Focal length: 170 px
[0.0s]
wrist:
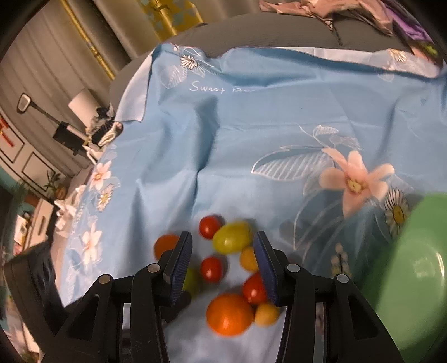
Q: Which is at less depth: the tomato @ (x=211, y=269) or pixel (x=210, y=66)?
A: The tomato @ (x=211, y=269)
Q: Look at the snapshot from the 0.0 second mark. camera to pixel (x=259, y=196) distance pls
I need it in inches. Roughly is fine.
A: 8 inches
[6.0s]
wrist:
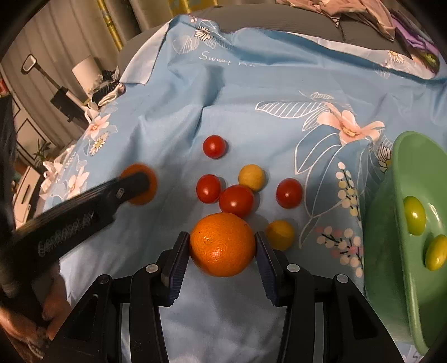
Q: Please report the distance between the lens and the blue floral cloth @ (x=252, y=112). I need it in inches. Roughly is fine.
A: 8 inches
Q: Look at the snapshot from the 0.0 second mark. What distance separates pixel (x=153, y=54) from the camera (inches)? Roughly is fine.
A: 13 inches
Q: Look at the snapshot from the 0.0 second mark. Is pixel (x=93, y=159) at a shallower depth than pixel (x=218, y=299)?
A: No
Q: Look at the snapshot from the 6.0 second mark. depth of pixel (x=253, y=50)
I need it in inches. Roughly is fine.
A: 13 inches
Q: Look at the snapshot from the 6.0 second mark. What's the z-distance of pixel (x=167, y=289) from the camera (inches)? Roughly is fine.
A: 3 inches
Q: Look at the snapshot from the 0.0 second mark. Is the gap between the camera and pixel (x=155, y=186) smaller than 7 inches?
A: No
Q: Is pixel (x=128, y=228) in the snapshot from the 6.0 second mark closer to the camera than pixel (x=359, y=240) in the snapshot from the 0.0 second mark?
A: No
